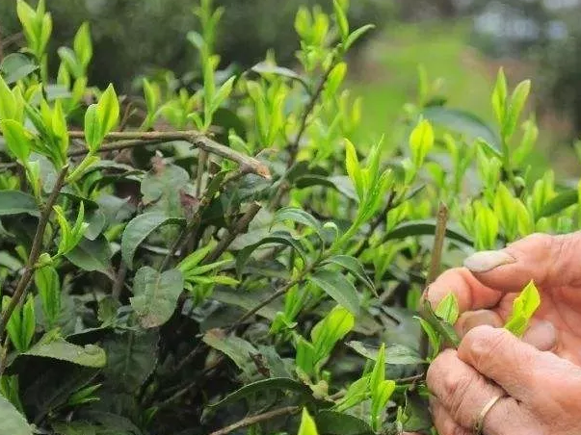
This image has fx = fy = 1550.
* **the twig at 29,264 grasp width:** 4 mm
